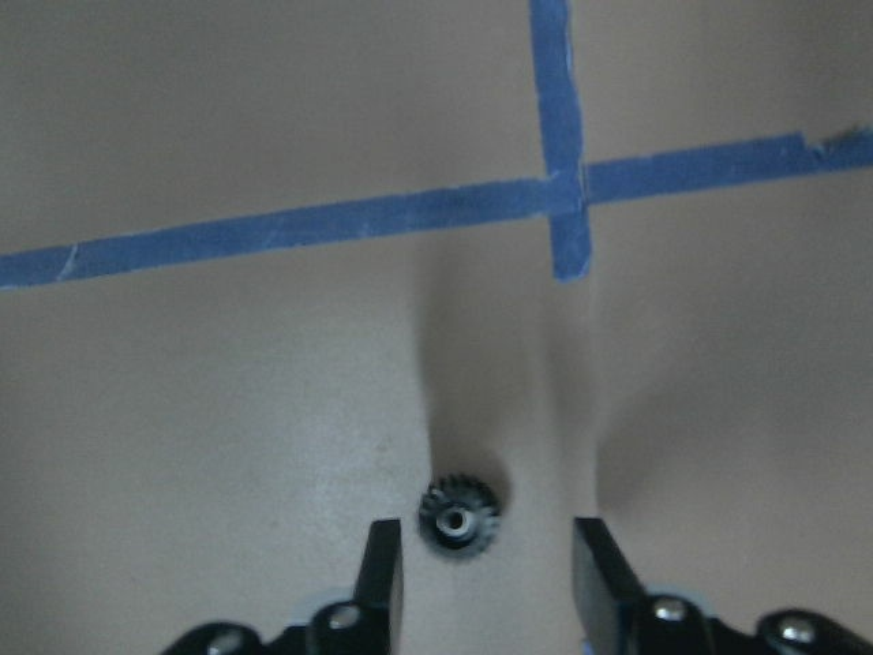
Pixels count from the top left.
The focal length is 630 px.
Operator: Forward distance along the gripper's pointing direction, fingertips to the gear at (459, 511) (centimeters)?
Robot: ~1.7 centimeters
